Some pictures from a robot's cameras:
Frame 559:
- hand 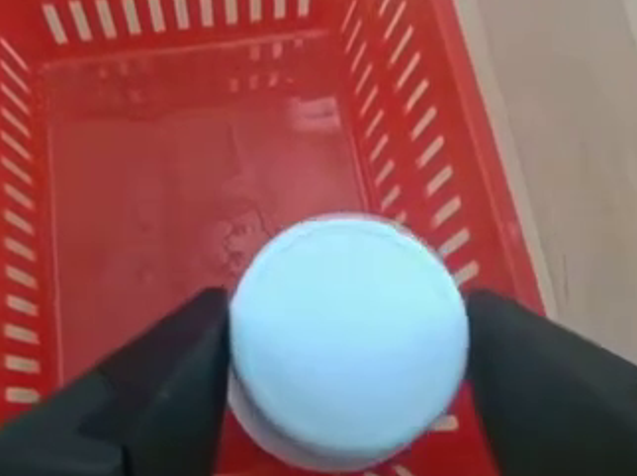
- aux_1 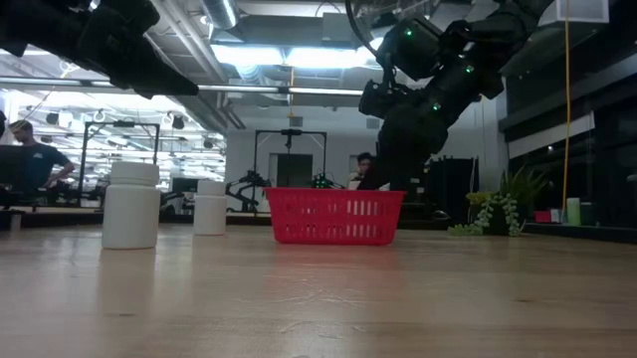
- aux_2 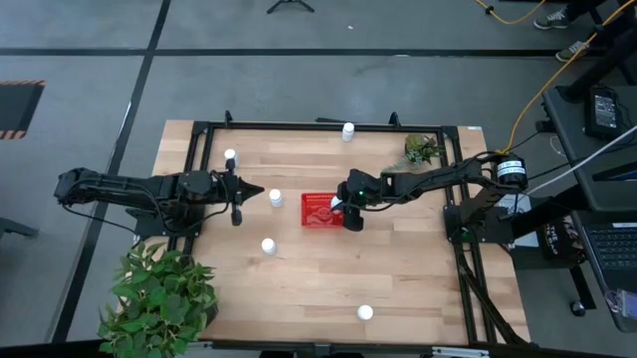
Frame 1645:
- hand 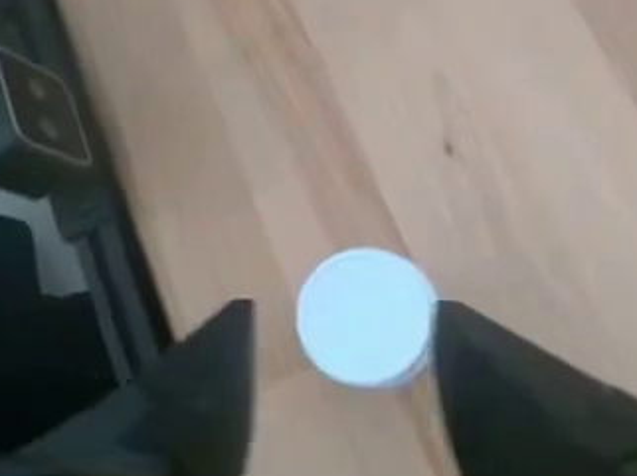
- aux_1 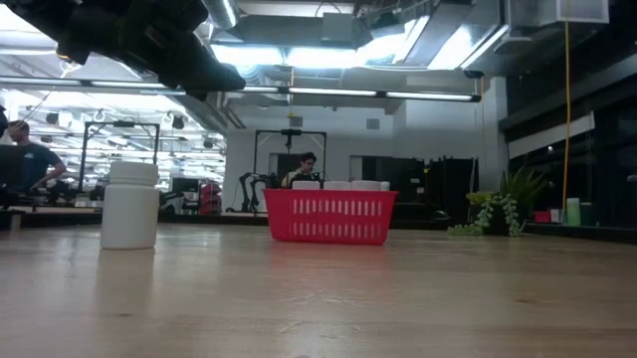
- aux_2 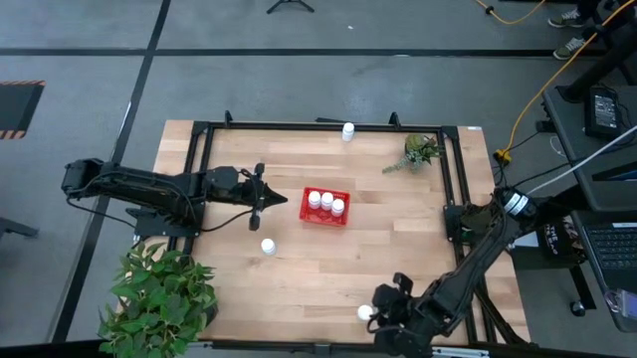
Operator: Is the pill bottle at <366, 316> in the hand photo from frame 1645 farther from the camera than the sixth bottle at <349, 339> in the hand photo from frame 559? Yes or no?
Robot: Yes
